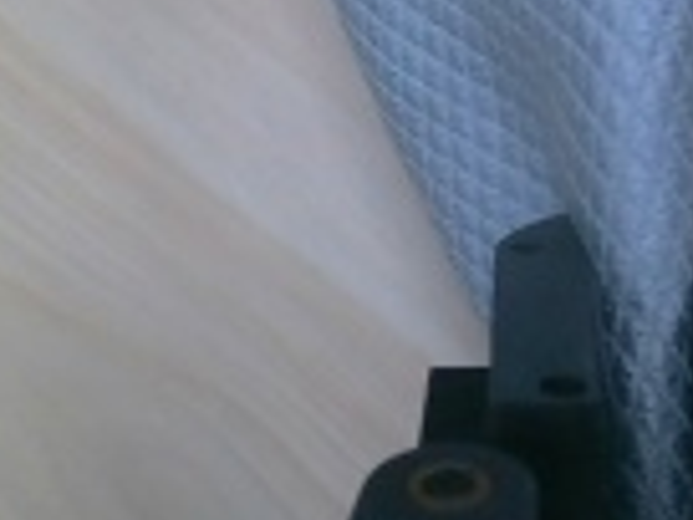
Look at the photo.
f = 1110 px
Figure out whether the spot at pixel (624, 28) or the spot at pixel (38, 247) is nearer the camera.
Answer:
The spot at pixel (624, 28) sits closer.
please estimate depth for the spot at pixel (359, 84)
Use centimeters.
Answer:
Roughly 15.4 cm.
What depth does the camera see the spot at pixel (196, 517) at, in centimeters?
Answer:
The spot at pixel (196, 517) sits about 15.0 cm away.
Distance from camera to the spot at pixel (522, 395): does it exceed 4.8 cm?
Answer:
yes
